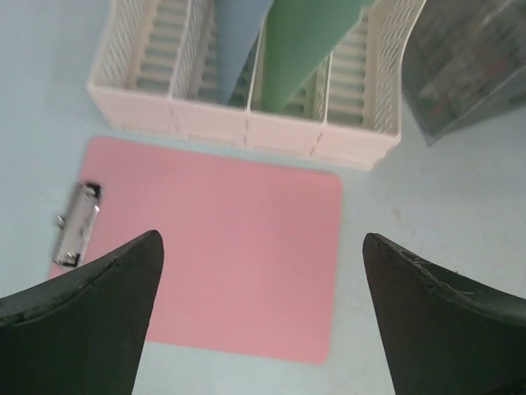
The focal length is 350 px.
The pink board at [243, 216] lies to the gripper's left.
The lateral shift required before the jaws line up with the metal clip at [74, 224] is 8.3 inches left.
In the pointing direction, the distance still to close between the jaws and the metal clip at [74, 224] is 5.9 inches.
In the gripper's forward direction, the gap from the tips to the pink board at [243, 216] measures 6.7 inches.
